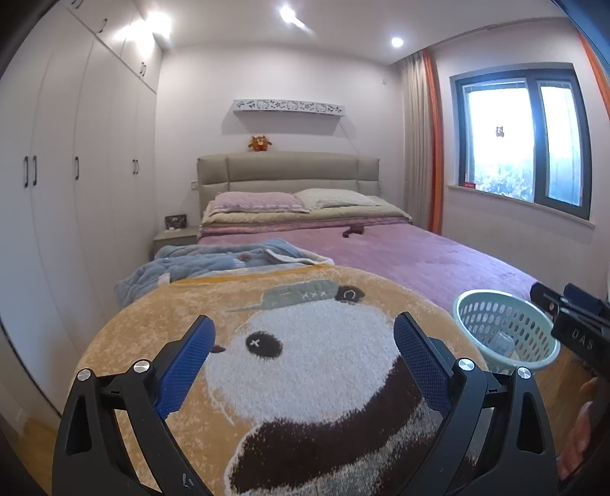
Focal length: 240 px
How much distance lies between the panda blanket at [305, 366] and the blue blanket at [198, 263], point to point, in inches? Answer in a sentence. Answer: The 3D distance between the panda blanket at [305, 366] and the blue blanket at [198, 263] comes to 20.1 in.
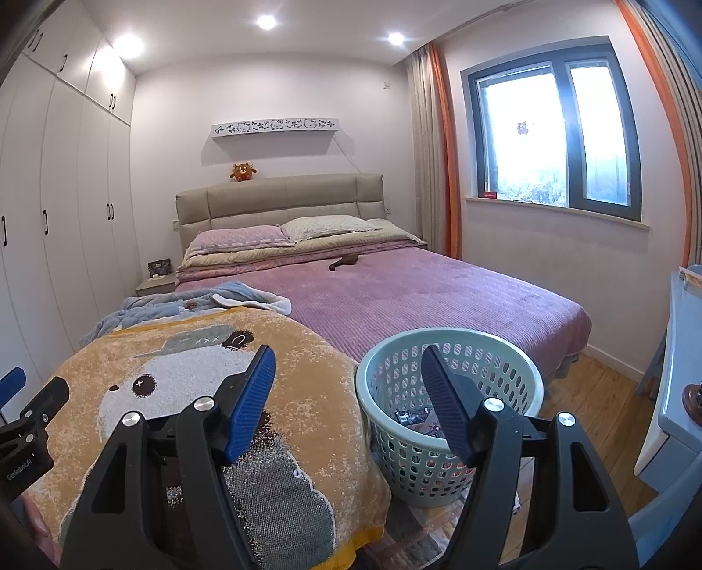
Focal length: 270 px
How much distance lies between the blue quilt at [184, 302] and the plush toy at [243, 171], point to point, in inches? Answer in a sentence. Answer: The 3D distance between the blue quilt at [184, 302] and the plush toy at [243, 171] comes to 68.7 in.
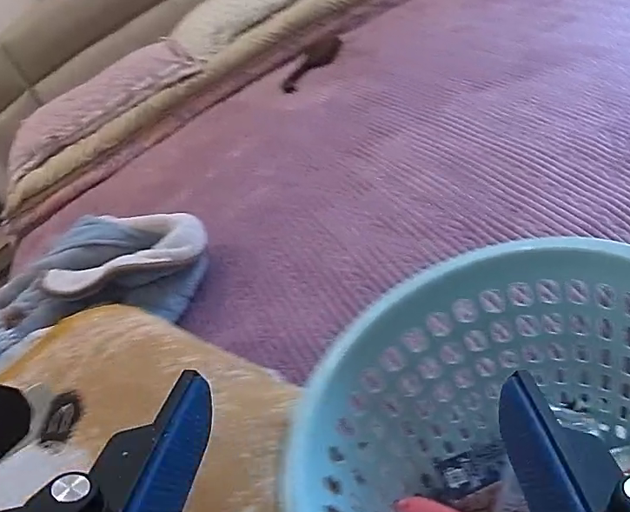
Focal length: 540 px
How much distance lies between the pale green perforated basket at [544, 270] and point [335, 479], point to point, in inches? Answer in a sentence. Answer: The 3D distance between the pale green perforated basket at [544, 270] and point [335, 479] comes to 7.4 in.
